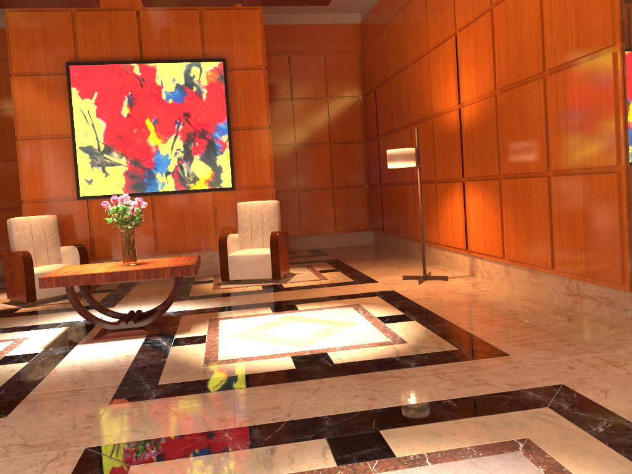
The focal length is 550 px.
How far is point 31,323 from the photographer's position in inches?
198

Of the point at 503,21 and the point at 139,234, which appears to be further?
the point at 139,234

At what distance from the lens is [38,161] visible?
694 cm

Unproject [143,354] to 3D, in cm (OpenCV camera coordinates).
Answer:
(-120, 97, 379)

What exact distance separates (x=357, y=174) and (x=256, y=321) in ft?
18.8

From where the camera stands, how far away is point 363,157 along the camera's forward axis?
9.89 m

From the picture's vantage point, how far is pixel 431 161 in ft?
22.6

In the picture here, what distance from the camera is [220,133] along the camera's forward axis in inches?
285

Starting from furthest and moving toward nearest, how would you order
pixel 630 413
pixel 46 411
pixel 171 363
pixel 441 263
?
pixel 441 263, pixel 171 363, pixel 46 411, pixel 630 413

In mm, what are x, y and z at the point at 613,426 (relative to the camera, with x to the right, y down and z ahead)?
(1237, 879, 2277)

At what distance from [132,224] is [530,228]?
3.39 meters

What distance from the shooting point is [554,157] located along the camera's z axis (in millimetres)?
4341

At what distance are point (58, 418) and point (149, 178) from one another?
470cm

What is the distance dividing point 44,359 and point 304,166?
21.0 feet

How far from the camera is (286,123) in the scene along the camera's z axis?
9640 mm

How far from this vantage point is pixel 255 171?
740 centimetres

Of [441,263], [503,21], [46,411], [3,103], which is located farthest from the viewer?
[3,103]

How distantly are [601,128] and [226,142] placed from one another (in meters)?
4.72

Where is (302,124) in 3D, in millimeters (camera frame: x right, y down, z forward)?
(-246, -1597, 9686)

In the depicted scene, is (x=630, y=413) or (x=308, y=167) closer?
(x=630, y=413)

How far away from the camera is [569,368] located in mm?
2988

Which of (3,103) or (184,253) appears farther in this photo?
(3,103)

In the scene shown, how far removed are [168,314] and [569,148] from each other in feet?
12.1
